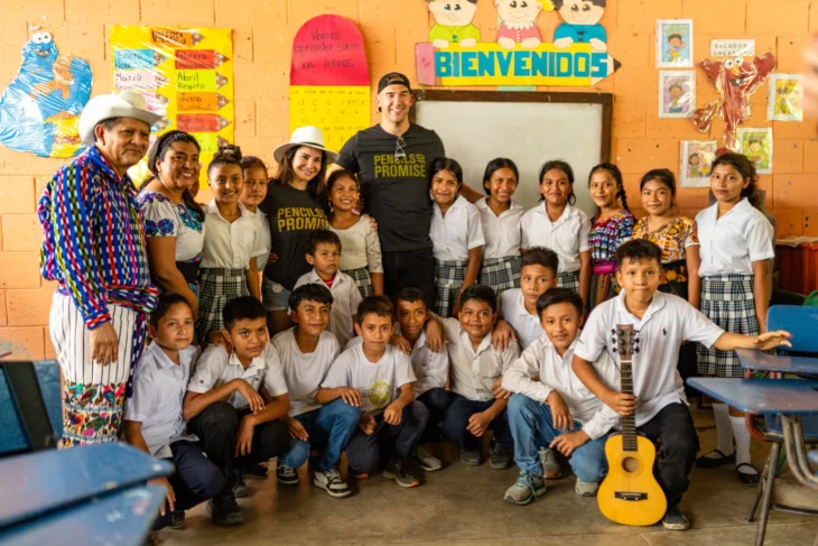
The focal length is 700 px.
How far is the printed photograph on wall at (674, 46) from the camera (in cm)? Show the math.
Opposite edges: (674, 19), (674, 68)
Real span: about 28.5 cm
Apparent span = 68 - 19 = 49 px
Depth = focal length * real span / apparent span = 700 * 28.5 / 49 = 407.1 cm
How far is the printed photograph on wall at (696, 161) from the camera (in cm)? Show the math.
Opposite edges: (698, 140), (698, 188)
Real span: about 28.6 cm
Apparent span = 188 - 140 = 48 px
Depth = focal length * real span / apparent span = 700 * 28.6 / 48 = 417.1 cm
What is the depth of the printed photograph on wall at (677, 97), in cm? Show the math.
Opposite edges: (676, 70), (676, 118)
Real span: about 28.2 cm
Apparent span = 118 - 70 = 48 px
Depth = focal length * real span / apparent span = 700 * 28.2 / 48 = 411.2 cm
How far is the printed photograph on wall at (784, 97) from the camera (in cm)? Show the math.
Opposite edges: (784, 73), (784, 121)
Real span: about 28.4 cm
Apparent span = 121 - 73 = 48 px
Depth = focal length * real span / apparent span = 700 * 28.4 / 48 = 414.2 cm
